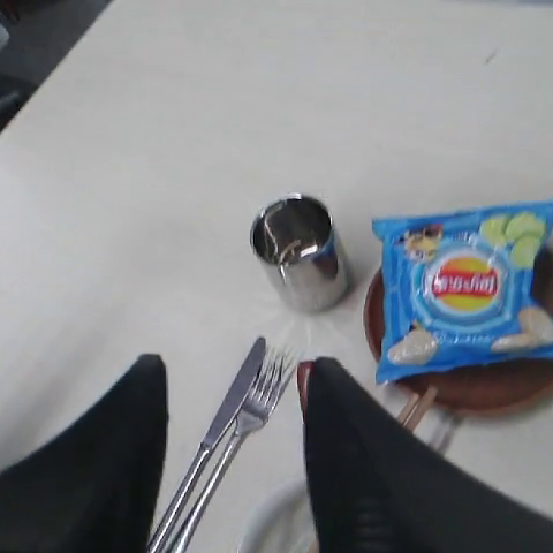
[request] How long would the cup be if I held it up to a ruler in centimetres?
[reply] 10.1
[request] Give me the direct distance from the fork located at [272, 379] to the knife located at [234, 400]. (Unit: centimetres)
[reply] 3.6
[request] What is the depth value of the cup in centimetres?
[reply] 46.3
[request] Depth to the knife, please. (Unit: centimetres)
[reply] 47.0
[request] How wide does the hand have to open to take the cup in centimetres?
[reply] 6.1
